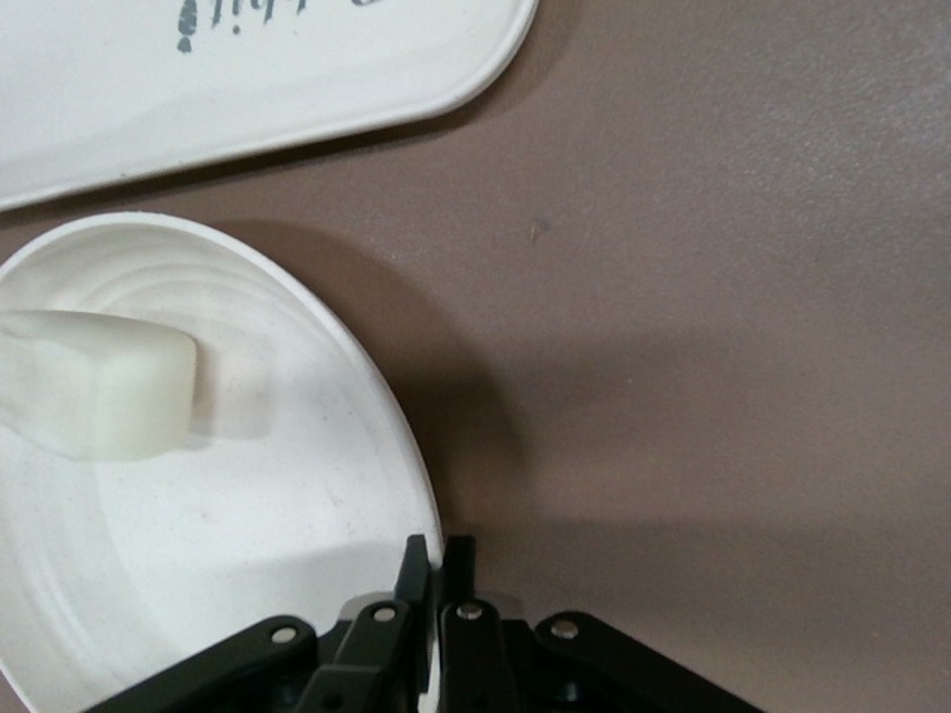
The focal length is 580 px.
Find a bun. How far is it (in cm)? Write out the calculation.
Location: (97, 386)
Opposite edges: (99, 314), (99, 461)
Apparent size = 461 - 314 = 147 px
Physical size ~ 4.3 cm
Depth = focal length * physical size / apparent size = 580 * 4.3 / 147 = 17.0 cm
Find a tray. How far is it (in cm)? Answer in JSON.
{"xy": [223, 61], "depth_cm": 17.0}
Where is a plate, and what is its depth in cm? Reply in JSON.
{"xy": [223, 596], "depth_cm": 20.0}
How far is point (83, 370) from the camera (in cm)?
15.7
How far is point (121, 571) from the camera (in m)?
0.214
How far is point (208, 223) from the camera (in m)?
0.183
